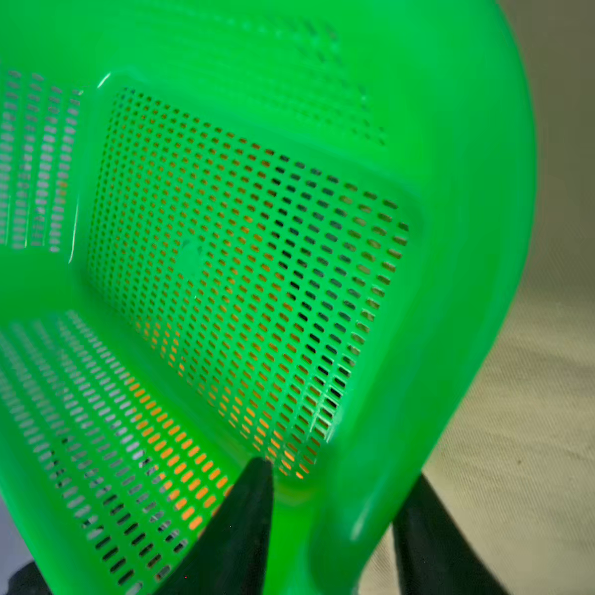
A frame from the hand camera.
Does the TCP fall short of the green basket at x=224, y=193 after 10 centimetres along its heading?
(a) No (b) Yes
b

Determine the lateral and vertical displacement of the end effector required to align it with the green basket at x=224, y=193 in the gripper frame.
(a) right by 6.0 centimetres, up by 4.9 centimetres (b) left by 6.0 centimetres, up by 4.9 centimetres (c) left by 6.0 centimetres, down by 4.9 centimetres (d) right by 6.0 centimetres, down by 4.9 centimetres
b

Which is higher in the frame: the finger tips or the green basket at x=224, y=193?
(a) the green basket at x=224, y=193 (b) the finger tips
a

